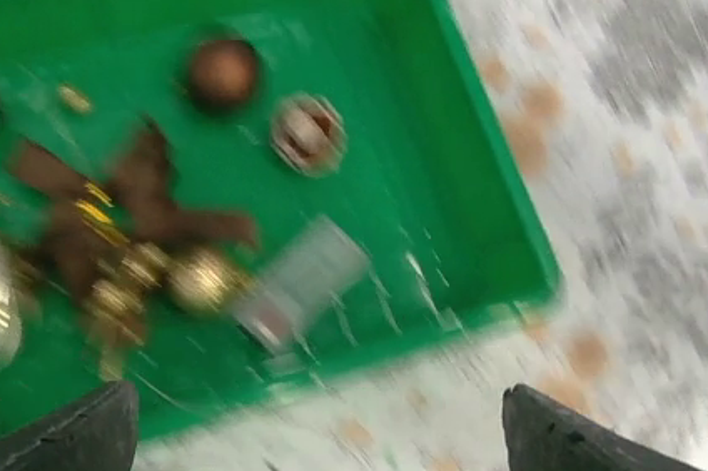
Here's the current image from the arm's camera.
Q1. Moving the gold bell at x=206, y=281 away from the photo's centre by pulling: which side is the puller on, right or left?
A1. Left

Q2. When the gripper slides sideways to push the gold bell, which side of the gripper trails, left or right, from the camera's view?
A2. Right

